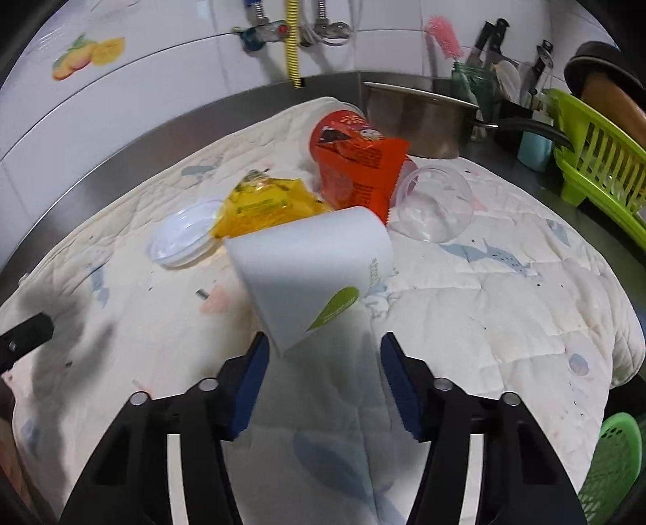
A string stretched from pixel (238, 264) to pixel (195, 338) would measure 8.7 cm.
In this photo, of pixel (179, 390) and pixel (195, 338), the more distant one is pixel (195, 338).
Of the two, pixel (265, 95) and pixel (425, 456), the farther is pixel (265, 95).
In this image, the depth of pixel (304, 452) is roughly 10.6 cm.
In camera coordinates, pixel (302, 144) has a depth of 35.5 cm.
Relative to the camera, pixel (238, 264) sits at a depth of 10.8 cm.
